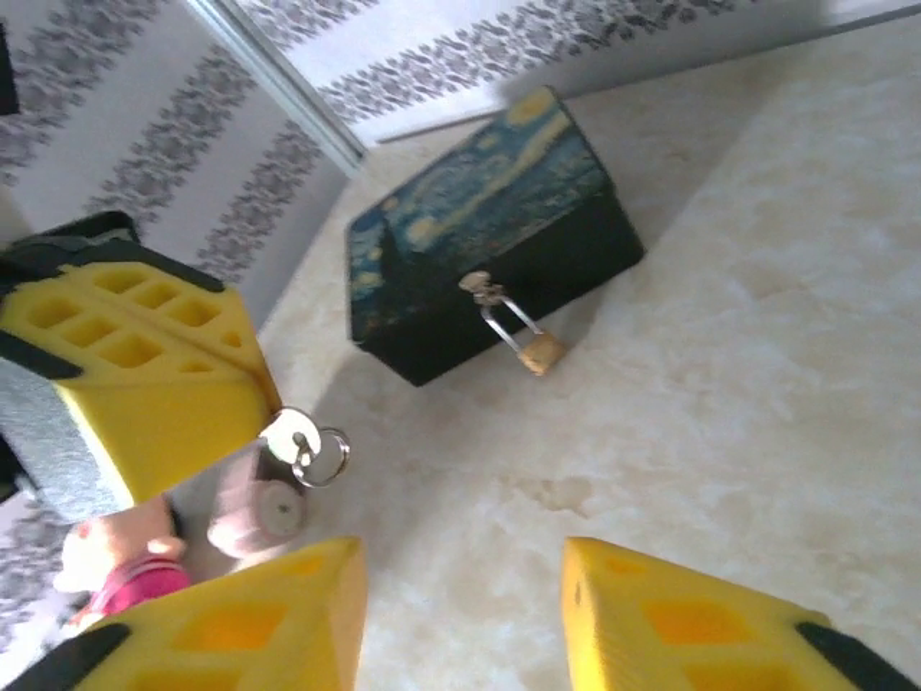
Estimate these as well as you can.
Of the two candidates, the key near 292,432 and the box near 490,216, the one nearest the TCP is the key.
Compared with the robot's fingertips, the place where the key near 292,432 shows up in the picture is higher.
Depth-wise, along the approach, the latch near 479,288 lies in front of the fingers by 0.349 m.
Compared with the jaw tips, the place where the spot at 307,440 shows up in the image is higher.
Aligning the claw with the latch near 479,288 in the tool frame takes 0.016 m to the right and 0.075 m down.
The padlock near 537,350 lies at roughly 0.441 m from the camera.
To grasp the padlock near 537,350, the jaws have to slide right.
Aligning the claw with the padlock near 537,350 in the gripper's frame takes 0.060 m to the right and 0.119 m down.
